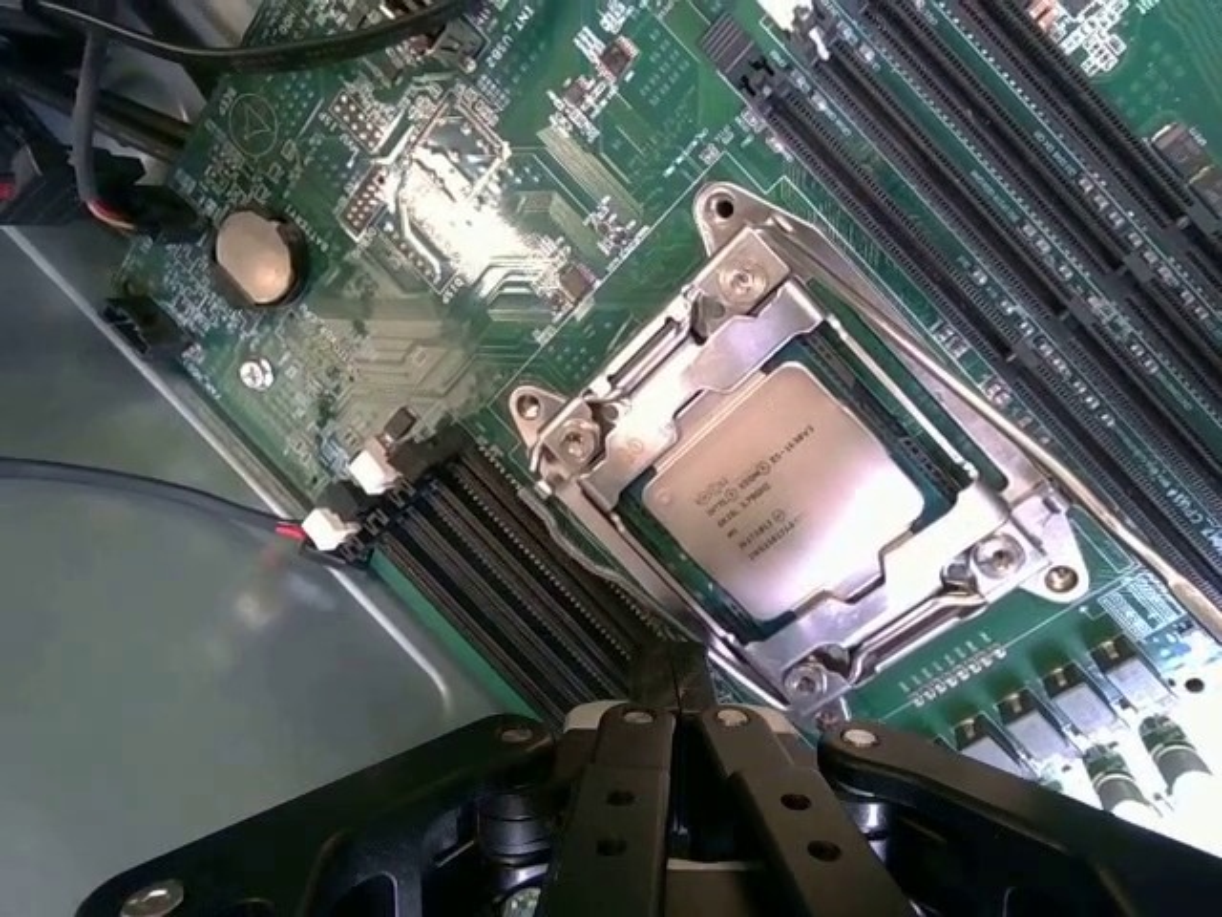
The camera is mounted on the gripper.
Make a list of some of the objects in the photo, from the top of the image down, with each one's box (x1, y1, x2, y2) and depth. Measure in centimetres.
- black cable: [29, 0, 481, 73]; 12.7 cm
- green motherboard: [120, 0, 1222, 737]; 15.4 cm
- black RAM slot: [951, 0, 1222, 292]; 11.9 cm
- black RAM slot: [869, 4, 1222, 420]; 12.3 cm
- black RAM slot: [703, 15, 1222, 602]; 12.8 cm
- black RAM slot: [815, 55, 1222, 514]; 12.6 cm
- silver screw: [239, 357, 275, 392]; 18.1 cm
- silver screw: [516, 394, 542, 420]; 16.5 cm
- black cable: [0, 457, 300, 533]; 15.5 cm
- silver screw: [972, 535, 1025, 579]; 13.9 cm
- silver screw: [1044, 565, 1079, 594]; 14.4 cm
- silver screw: [785, 663, 827, 697]; 15.9 cm
- cylindrical capacitor: [1140, 714, 1211, 797]; 14.4 cm
- silver screw: [842, 728, 880, 749]; 10.5 cm
- cylindrical capacitor: [1085, 747, 1159, 827]; 14.9 cm

